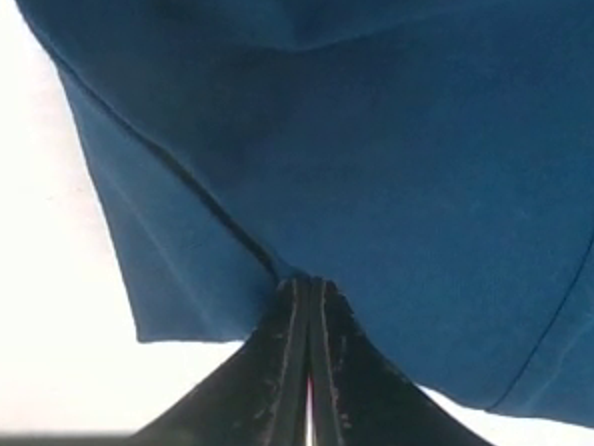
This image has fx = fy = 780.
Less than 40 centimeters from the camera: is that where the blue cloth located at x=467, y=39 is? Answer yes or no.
yes
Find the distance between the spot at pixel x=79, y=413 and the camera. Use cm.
Approximately 24.5 centimeters.
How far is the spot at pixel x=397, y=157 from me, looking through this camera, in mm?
Around 200 millimeters.
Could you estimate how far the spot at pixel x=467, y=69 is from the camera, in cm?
18.7 centimeters, roughly.
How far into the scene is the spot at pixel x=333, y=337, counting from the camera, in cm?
That's 11.7 centimeters.
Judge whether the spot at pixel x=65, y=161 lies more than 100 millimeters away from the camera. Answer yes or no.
yes
